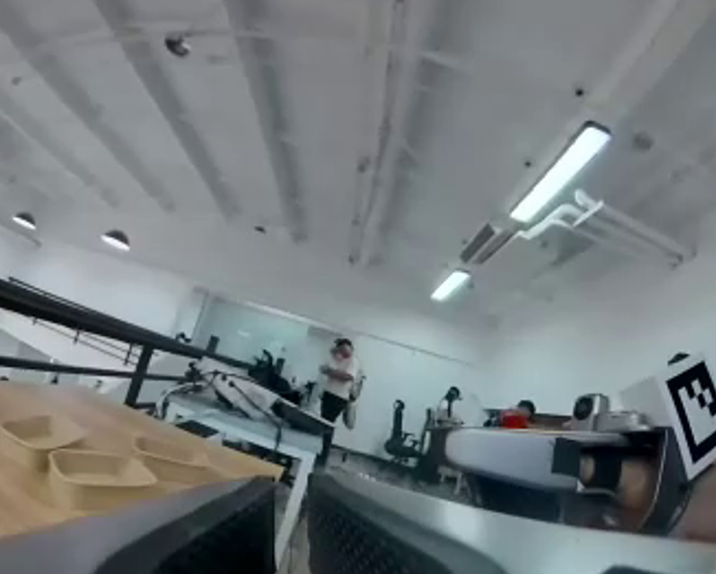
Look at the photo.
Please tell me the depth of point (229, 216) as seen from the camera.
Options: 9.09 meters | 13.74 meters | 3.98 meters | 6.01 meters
6.01 meters
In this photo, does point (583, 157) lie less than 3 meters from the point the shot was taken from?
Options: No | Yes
Yes
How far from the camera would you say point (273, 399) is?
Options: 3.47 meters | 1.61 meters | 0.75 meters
1.61 meters
